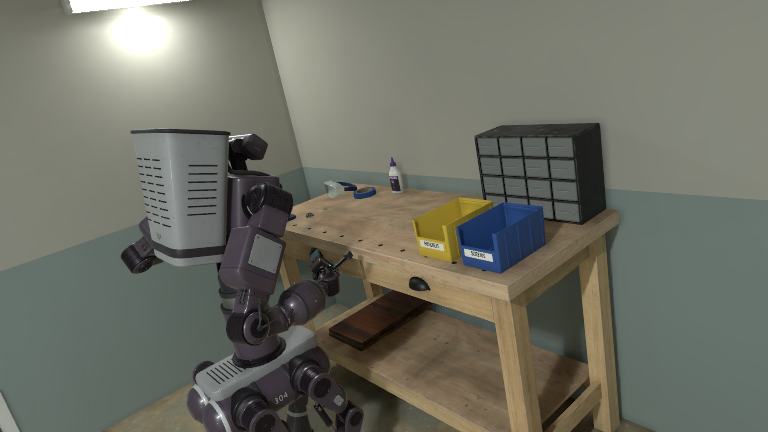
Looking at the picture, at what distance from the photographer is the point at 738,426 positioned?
1746mm

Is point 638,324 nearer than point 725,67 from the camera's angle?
No

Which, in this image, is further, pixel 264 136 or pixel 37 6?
pixel 264 136

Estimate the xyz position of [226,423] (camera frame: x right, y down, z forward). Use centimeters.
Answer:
(-51.0, 67.2, 172.5)

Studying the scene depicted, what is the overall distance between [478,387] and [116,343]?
1.842 metres

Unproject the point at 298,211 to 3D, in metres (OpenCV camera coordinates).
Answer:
(-0.416, -0.022, 2.590)

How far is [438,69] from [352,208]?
72.6 centimetres

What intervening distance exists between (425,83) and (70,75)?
1632 millimetres

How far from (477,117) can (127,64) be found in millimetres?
1729

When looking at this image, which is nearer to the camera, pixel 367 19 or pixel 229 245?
pixel 229 245

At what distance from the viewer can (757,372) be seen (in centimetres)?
164.0

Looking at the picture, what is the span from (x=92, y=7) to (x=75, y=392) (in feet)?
6.010

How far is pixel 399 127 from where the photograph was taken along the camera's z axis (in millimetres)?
2494

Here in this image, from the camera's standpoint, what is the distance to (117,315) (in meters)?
2.695

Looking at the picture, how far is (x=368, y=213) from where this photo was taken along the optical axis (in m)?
2.327

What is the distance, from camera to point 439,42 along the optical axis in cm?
213.6

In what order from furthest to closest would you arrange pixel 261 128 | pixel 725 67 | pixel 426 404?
1. pixel 261 128
2. pixel 426 404
3. pixel 725 67

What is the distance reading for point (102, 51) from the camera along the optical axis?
8.284ft

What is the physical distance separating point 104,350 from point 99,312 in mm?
200

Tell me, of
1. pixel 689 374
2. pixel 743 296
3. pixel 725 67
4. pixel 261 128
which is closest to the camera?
pixel 725 67

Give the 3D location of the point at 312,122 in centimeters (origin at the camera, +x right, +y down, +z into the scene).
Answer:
(-40.8, -53.4, 304.0)

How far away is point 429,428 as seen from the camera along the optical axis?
225.5cm

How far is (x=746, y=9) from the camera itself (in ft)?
4.422
